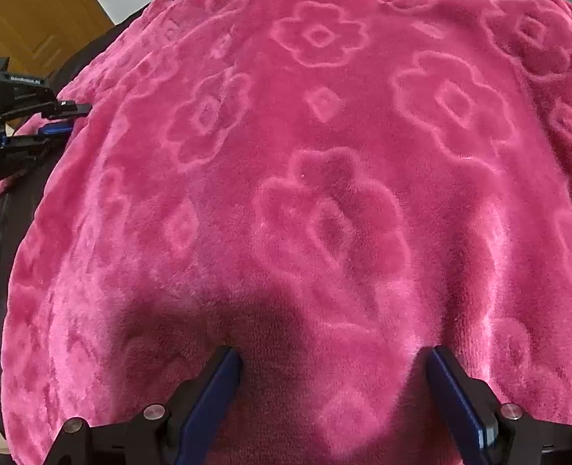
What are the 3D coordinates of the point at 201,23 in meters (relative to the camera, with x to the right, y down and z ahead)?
(-0.087, -0.200, 0.239)

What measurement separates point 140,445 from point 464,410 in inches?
3.75

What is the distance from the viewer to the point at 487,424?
0.195ft

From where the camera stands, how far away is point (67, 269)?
0.192 m

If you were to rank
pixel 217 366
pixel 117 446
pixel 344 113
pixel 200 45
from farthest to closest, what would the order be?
pixel 200 45 > pixel 344 113 > pixel 217 366 > pixel 117 446

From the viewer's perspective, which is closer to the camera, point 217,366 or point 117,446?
point 117,446

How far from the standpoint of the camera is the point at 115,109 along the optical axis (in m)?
0.224

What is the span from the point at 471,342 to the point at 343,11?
249mm

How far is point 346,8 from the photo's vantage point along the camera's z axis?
8.01 inches

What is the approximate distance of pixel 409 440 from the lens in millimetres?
103

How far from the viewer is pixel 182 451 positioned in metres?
0.064

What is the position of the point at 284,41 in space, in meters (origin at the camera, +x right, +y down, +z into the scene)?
(-0.006, -0.143, 0.200)

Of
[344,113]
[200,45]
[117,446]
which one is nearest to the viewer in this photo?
[117,446]

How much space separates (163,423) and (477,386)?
0.101 meters

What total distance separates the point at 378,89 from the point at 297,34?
9.0cm

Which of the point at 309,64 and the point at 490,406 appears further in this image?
the point at 309,64

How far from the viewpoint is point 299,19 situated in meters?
0.208

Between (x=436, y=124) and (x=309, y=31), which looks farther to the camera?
(x=309, y=31)

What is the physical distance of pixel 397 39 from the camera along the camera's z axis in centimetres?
17.6

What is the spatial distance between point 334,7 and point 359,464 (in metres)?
0.307

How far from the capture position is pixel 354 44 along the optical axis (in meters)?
0.185

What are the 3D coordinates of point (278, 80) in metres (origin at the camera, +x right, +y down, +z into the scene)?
(-0.008, -0.099, 0.185)

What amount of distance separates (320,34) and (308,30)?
1.2 centimetres
